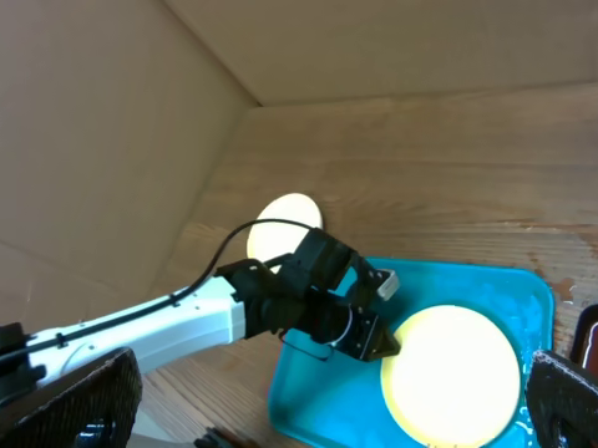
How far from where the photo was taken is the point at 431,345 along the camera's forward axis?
22.46 inches

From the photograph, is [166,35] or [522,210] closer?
[522,210]

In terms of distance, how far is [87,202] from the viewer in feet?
3.074

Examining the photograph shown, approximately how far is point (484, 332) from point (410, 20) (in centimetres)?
52.4

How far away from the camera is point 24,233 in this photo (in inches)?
33.75

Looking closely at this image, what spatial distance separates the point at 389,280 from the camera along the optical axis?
0.557 m

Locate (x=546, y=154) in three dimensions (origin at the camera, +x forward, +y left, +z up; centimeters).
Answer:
(60.3, -38.9, 10.9)

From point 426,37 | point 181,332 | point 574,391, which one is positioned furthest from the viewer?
point 426,37

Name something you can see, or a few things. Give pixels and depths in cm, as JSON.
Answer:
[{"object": "held plate", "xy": [454, 362], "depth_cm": 54.2}, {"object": "cardboard wall", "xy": [87, 138], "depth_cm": 92.3}, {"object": "tray", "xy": [312, 398], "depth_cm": 65.1}]

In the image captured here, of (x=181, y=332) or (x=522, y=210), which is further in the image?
(x=522, y=210)

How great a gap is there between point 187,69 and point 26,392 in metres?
0.940

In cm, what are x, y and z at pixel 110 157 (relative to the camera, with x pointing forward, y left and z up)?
(96.2, 43.1, 15.3)

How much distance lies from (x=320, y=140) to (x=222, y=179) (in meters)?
0.313

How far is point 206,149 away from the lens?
1.147 m

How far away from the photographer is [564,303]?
1.634ft

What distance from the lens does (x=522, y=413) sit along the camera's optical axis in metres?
0.470

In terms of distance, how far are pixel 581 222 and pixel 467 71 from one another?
0.345 metres

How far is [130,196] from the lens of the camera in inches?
39.58
